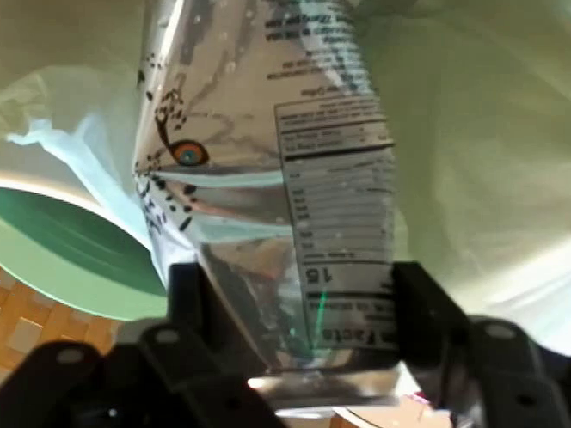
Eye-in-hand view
camera range to point (204, 230) - 16.2 centimetres
camera range to point (490, 42) - 28.2 centimetres
camera range to point (266, 127) - 16.6 centimetres
camera range to point (245, 158) - 16.4 centimetres
camera range to point (132, 141) - 21.7 centimetres
camera range to point (504, 160) - 24.7 centimetres
point (520, 402) observed depth - 10.1 centimetres
point (490, 42) to point (266, 127) straight line - 15.5 centimetres
